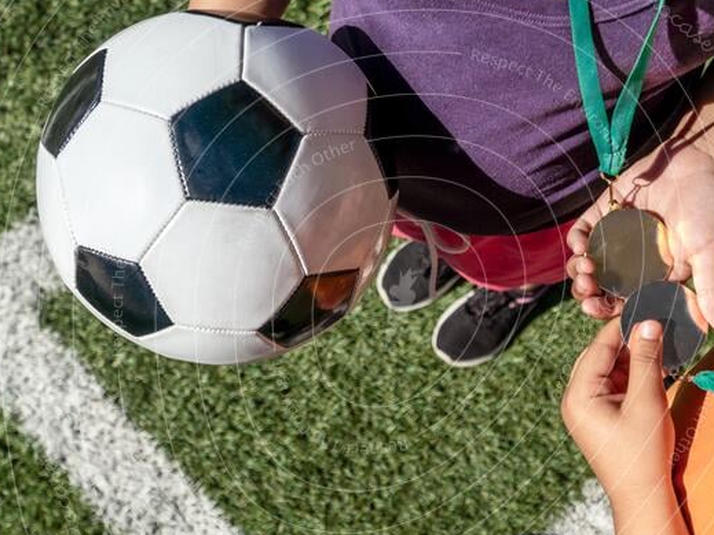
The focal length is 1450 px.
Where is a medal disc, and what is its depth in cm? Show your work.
Position in the image: (670, 318)
Edges: (636, 292), (699, 348)
Size in pixels = √((699 − 636)² + (348 − 292)²) = 84 px
Physical size ≈ 5.6 cm
Depth = focal length × physical size ÷ size in pixels = 1450 × 5.6 ÷ 84 = 96.7 cm
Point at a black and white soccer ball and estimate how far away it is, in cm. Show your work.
Position in the image: (215, 186)
Edges: (85, 59), (344, 312)
Size in pixels = √((344 − 85)² + (312 − 59)²) = 362 px
Physical size ≈ 20.7 cm
Depth = focal length × physical size ÷ size in pixels = 1450 × 20.7 ÷ 362 = 82.9 cm
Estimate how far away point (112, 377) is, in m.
1.165
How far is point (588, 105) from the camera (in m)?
0.829
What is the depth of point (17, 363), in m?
1.168
